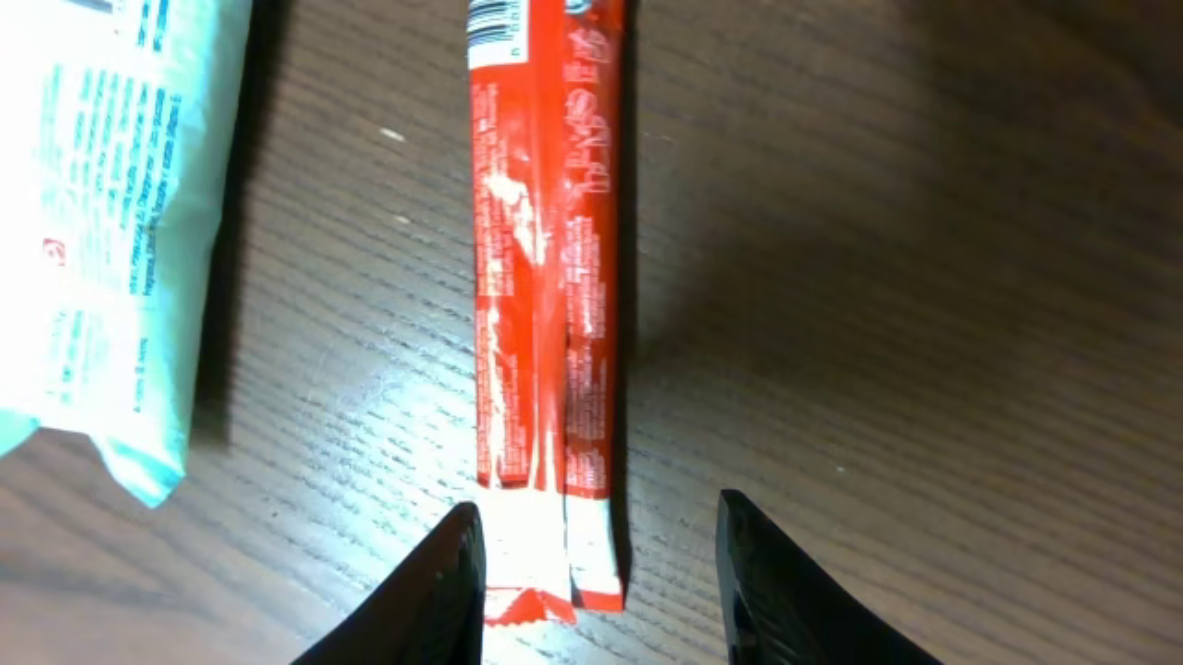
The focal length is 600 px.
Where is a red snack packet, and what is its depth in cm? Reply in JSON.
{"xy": [544, 43], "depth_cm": 10.7}
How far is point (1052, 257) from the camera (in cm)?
11.4
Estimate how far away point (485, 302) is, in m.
0.118
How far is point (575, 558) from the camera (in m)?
0.127
